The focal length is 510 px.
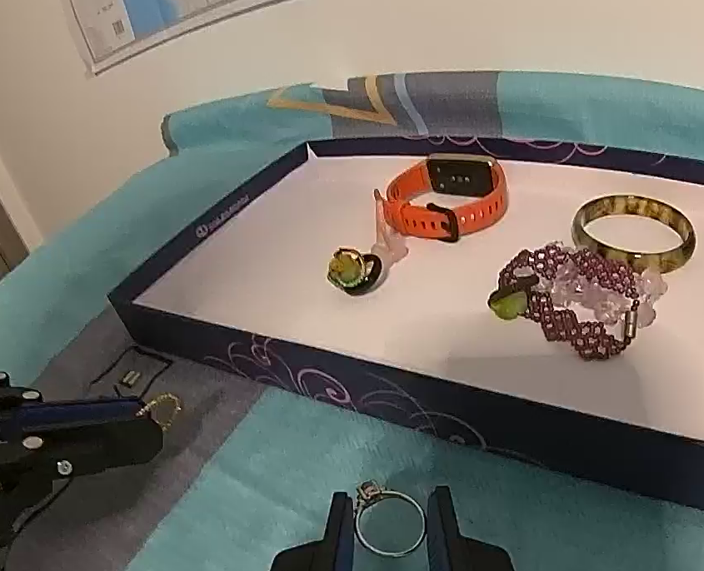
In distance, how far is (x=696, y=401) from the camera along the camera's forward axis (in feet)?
0.47

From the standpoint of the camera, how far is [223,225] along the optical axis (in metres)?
0.31

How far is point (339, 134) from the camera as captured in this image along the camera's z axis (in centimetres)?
47.7

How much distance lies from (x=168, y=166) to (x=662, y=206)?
1.644ft

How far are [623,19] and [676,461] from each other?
1.039 feet

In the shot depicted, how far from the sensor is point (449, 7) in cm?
36.3

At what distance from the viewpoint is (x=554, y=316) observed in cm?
18.5

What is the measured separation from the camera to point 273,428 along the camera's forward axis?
188 millimetres

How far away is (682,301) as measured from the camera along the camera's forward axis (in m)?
0.18

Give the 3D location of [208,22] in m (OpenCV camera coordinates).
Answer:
(-0.162, -0.303, 0.508)

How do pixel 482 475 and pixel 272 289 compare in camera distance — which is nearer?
pixel 482 475

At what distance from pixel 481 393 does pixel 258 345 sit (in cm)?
8.7

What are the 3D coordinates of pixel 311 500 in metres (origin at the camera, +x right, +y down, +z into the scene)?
(-0.014, 0.070, 0.156)

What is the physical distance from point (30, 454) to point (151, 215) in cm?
32.8

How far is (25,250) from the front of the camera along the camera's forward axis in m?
1.27

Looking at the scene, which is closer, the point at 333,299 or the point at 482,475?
the point at 482,475

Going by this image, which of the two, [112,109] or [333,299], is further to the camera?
[112,109]
